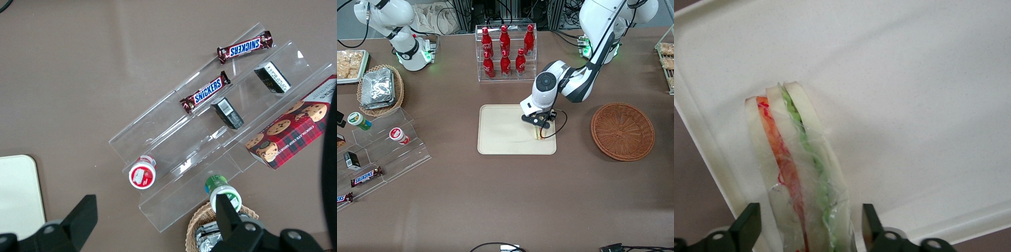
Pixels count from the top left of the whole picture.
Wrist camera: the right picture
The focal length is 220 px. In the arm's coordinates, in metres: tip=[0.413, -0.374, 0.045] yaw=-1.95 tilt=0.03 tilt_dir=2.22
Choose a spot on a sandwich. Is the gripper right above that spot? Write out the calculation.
Sandwich: pixel (796, 176)
Where the gripper would land: (812, 211)
Offset right in the image ≈ -0.009 m
Offset up in the image ≈ 0.032 m
Image right, in the arm's axes = (cos(yaw), sin(yaw)) = (cos(-1.95), sin(-1.95)) = (-0.370, -0.929)
Image up, in the arm's axes = (-sin(yaw), cos(yaw)) = (0.929, -0.370)
Move = offset right × image right + offset up × image up = -0.009 × (-0.370, -0.929) + 0.032 × (0.929, -0.370) = (0.033, -0.003) m
Goal = tip + move = (0.413, -0.374) + (0.033, -0.003) = (0.446, -0.377) m
Distance to move = √(0.033² + (-0.003)²) = 0.033 m
Lined up (within 0.02 m)? 0.033 ≥ 0.02, so no
